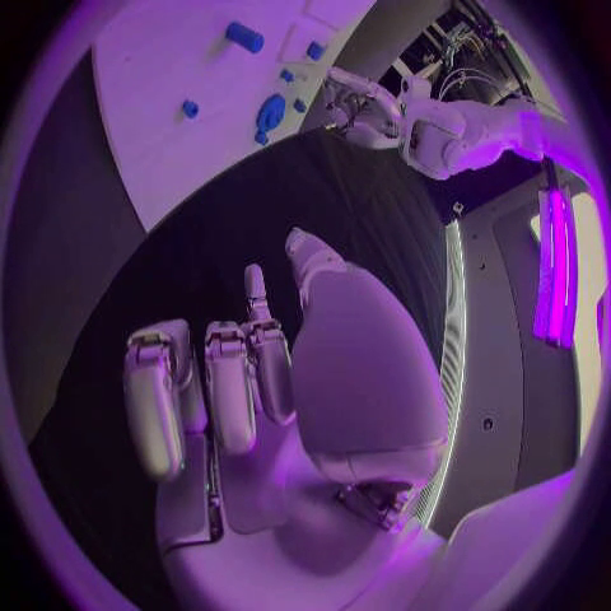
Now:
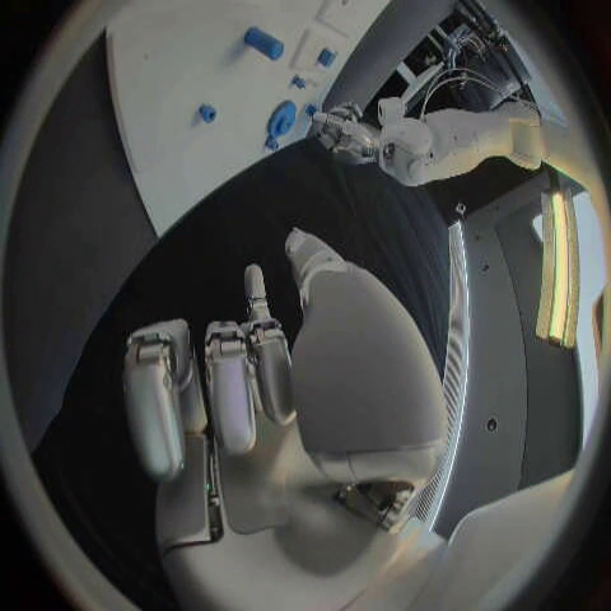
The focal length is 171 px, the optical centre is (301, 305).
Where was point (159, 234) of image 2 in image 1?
[148, 230]
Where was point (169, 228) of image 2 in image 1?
[158, 223]
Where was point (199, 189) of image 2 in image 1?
[187, 184]
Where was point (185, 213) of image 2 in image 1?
[173, 208]
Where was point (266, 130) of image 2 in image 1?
[255, 124]
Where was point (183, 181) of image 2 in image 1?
[171, 176]
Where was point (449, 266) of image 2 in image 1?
[446, 266]
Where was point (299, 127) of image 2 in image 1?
[290, 123]
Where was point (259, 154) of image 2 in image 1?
[248, 149]
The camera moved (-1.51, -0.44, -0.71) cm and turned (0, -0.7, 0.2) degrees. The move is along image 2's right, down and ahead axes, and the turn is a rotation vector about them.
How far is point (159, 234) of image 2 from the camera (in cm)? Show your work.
Match in image 1: (148, 230)
Lens distortion: too large to triangulate
Depth by eye ~ 19.1 cm
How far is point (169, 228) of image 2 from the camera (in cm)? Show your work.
Match in image 1: (158, 223)
Lens distortion: too large to triangulate
Depth by eye ~ 20.4 cm
